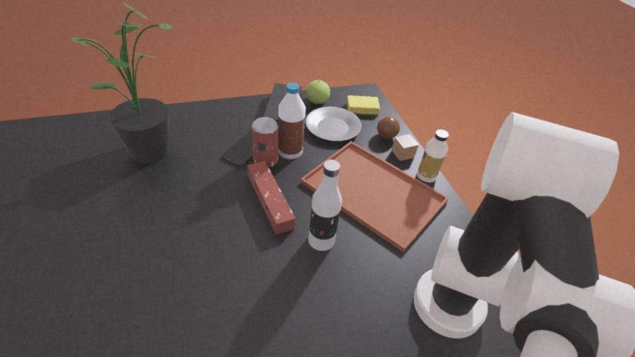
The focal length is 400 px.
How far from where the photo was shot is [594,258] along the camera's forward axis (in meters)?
0.473

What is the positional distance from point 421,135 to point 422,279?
185.7 centimetres

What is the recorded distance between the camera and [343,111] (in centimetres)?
125.1

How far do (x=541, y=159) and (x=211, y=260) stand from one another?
65.1 cm

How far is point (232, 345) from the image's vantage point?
73.2cm

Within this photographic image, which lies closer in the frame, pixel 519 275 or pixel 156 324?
pixel 519 275

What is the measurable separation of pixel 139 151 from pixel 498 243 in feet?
2.757

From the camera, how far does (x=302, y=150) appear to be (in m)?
1.113

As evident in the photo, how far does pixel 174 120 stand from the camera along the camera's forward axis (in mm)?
1182

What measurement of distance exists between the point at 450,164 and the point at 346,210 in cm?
159.1

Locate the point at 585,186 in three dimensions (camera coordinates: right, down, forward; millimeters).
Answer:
(299, 9, 449)

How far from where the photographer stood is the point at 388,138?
3.852 feet

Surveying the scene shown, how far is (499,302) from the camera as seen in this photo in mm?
677

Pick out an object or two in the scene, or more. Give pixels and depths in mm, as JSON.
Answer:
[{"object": "can", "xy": [265, 141], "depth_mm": 1000}, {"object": "ball", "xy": [388, 127], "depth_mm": 1148}, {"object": "phone", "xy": [240, 151], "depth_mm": 1095}, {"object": "bottle", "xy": [325, 209], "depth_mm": 797}]

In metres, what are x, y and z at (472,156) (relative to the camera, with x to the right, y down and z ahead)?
(0.939, -0.131, 2.448)

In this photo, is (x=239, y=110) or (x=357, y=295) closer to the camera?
(x=357, y=295)

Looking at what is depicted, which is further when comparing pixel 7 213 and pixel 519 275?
pixel 7 213

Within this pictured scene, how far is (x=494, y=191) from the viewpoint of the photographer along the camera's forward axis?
0.503 meters
